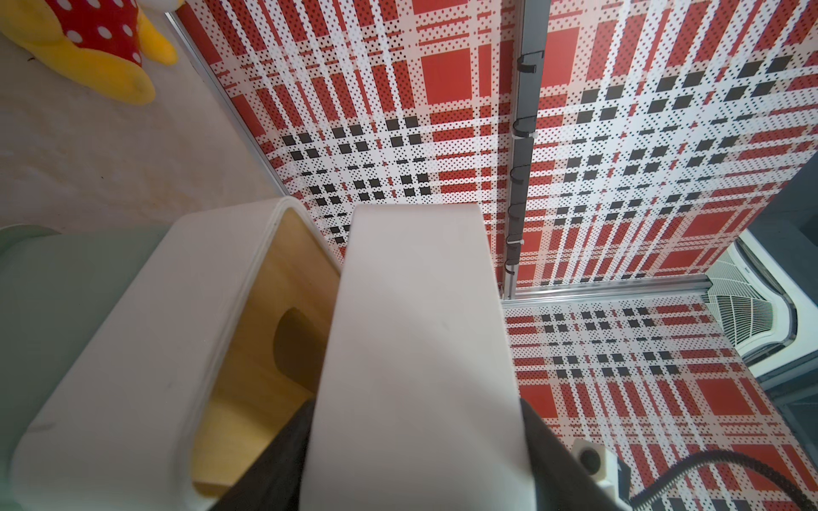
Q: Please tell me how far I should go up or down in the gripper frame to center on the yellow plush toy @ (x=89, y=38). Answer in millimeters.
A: Up: 129 millimeters
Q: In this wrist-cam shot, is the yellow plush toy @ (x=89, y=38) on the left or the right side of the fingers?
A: Left
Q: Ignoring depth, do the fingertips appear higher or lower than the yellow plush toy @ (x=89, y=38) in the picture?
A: Lower
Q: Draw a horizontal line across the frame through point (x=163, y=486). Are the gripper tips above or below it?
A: Above
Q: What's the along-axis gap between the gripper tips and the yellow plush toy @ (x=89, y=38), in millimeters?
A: Around 220 millimeters
